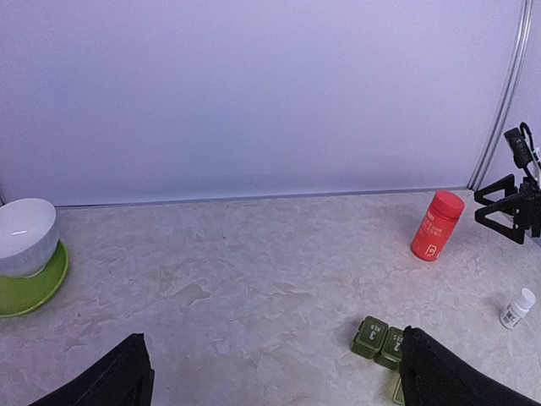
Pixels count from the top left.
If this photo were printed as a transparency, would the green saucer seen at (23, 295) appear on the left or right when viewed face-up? Left
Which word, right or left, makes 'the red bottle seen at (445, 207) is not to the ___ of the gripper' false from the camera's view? Right
